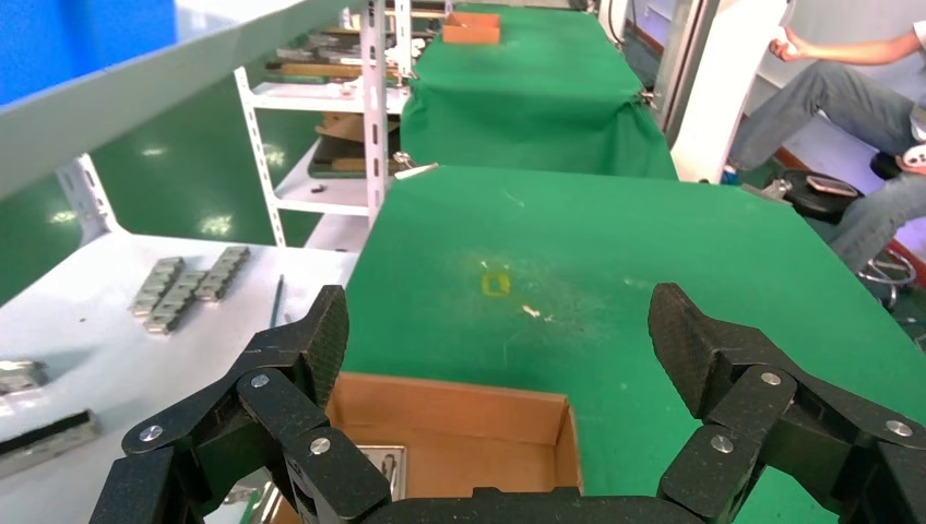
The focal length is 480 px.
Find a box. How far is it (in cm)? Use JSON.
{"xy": [471, 27], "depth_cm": 152.9}
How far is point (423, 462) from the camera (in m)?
0.361
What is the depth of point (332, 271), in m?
0.721
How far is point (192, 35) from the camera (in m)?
0.239
